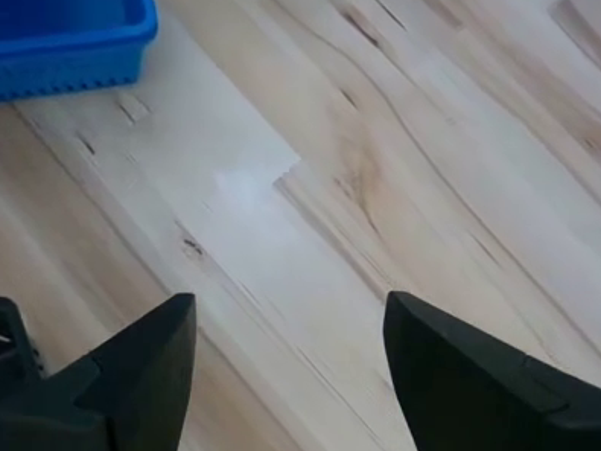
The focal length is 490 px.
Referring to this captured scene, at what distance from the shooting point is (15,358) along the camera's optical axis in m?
0.220

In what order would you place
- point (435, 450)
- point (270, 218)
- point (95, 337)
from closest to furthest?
1. point (435, 450)
2. point (95, 337)
3. point (270, 218)

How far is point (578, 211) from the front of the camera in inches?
11.35

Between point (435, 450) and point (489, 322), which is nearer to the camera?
point (435, 450)

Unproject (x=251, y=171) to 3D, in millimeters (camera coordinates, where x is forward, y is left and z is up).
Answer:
(261, 26, 28)

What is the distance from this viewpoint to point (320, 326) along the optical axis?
0.250m

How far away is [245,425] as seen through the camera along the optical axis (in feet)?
0.766

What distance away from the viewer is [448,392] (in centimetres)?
8.2

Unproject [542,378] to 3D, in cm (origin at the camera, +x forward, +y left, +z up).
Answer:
(7.1, -3.3, -2.1)

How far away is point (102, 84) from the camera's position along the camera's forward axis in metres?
0.248

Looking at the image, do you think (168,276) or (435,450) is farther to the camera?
(168,276)

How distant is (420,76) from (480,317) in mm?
137

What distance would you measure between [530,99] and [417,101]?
0.068 m

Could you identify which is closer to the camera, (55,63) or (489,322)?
(55,63)

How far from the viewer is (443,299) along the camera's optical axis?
10.40 inches

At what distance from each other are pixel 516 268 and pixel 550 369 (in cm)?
21.5

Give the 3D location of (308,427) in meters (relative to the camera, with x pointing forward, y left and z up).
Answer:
(0.238, -0.003, -0.097)

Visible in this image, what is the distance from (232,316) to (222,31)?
0.158 metres

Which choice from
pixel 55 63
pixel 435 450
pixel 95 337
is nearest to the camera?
pixel 435 450

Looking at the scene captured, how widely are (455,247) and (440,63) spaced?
0.108 m

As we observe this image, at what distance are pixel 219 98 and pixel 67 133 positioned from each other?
0.272 feet

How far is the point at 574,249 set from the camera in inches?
11.13

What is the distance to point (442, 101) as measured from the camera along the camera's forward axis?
290mm
